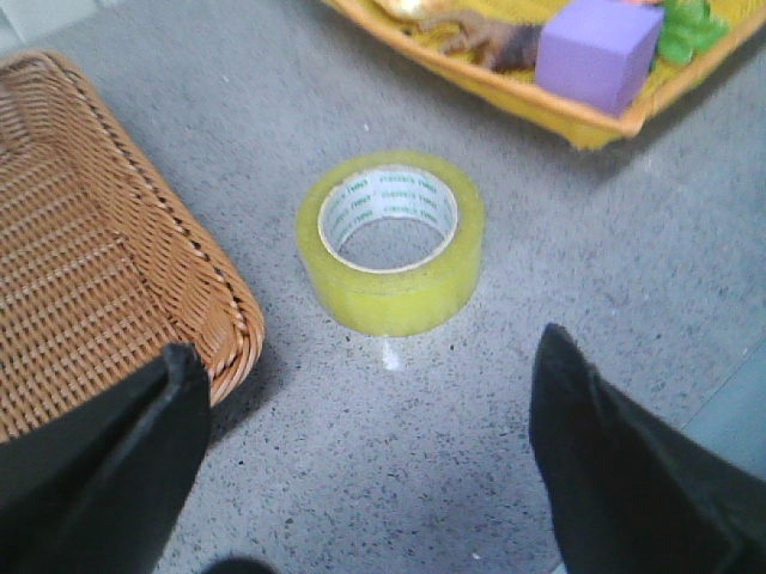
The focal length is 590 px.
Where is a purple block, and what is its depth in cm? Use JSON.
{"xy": [596, 44], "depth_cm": 36.8}
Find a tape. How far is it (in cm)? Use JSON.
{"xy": [400, 301], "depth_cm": 31.7}
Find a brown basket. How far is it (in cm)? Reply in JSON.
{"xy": [113, 274], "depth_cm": 37.7}
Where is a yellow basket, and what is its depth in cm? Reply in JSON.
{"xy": [589, 128], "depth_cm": 35.5}
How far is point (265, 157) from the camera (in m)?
0.451
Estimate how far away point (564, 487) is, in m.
0.099
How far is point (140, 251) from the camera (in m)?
0.369
